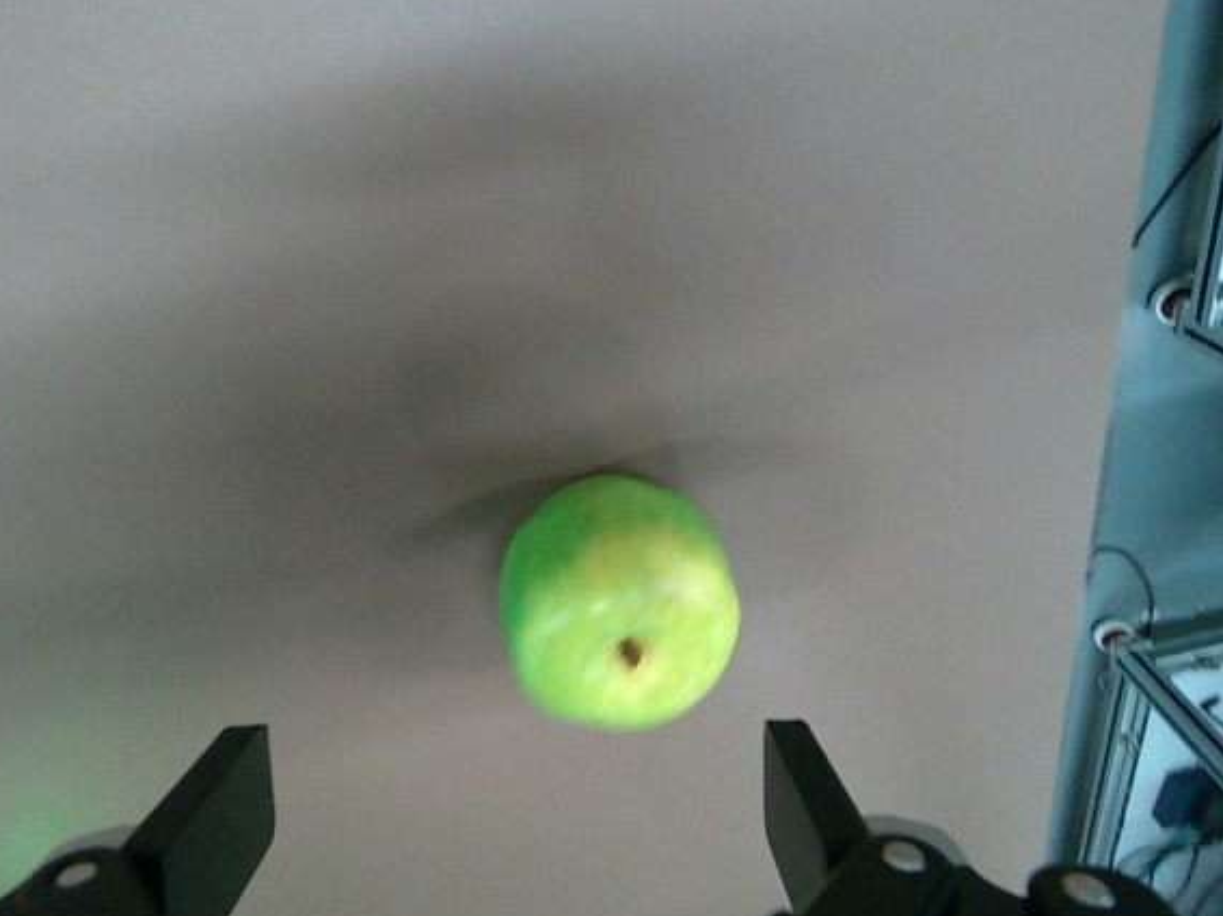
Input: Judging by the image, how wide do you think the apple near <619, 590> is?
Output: approx. 7.7 centimetres
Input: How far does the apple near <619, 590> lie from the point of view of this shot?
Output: approx. 25.6 centimetres
